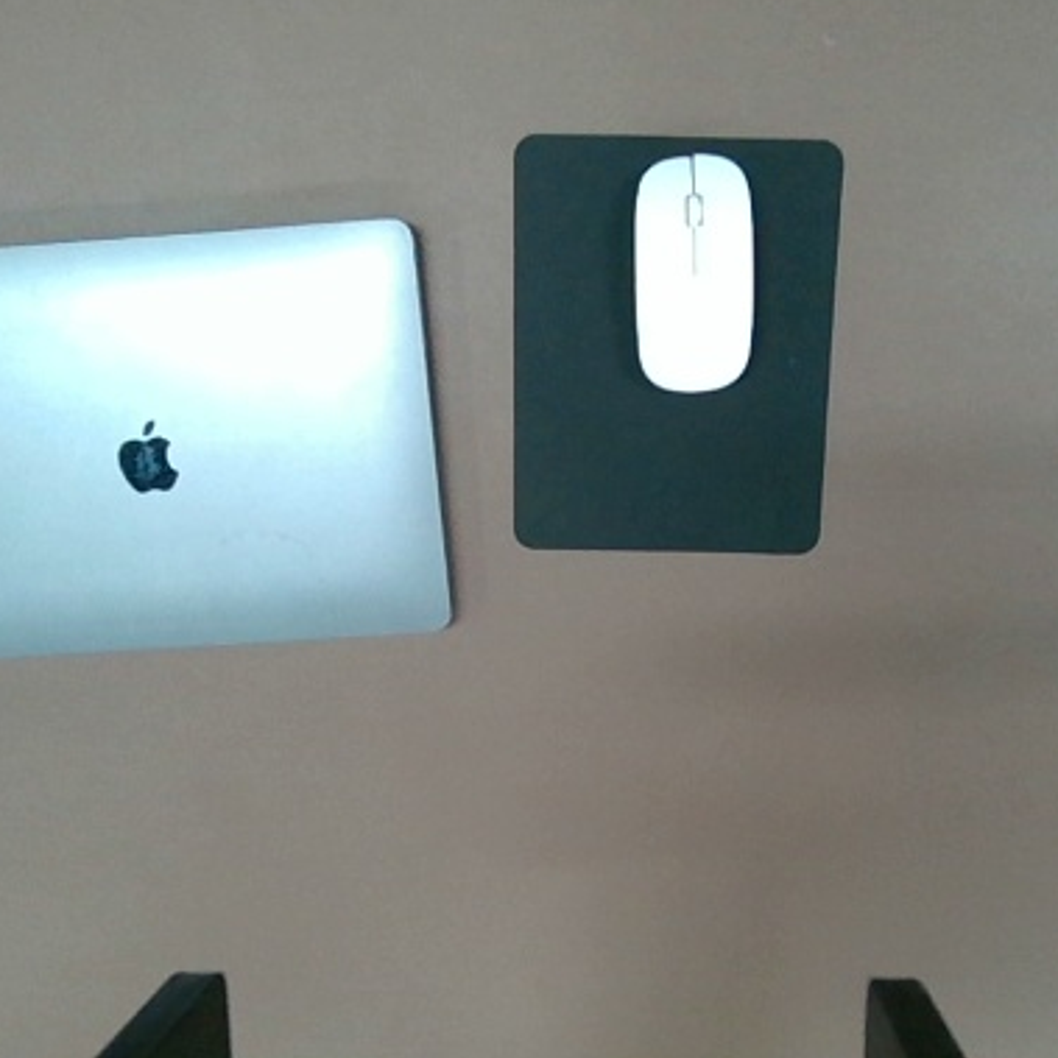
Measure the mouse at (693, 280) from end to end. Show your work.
Physical size ≈ 11.3 cm
Edge pixels: (693, 154), (693, 392)
Size in the image = 392 - 154 = 238 px
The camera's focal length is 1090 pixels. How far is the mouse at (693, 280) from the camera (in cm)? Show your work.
Distance = focal length * physical size / size in the image = 1090 * 11.3 / 238 = 51.8 cm
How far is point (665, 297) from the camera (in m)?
0.532
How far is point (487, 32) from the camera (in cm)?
52.3
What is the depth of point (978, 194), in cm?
54.3
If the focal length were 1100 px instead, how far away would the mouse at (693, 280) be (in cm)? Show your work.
Distance = focal length * physical size / size in the image = 1100 * 11.3 / 238 = 52.2 cm
